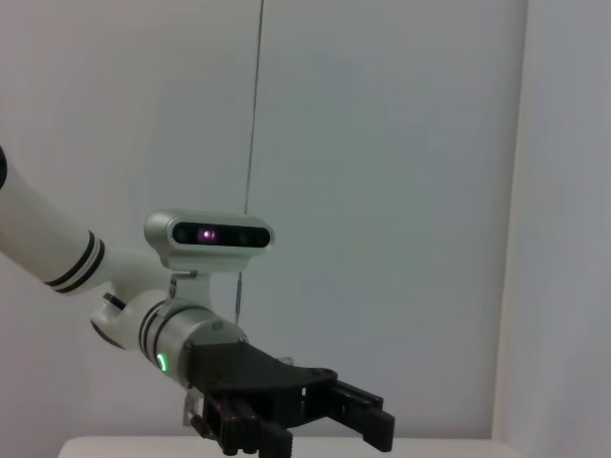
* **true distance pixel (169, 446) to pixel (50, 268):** 0.39 m
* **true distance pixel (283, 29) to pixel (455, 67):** 0.24 m
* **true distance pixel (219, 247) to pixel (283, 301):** 0.36 m
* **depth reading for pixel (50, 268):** 0.43 m
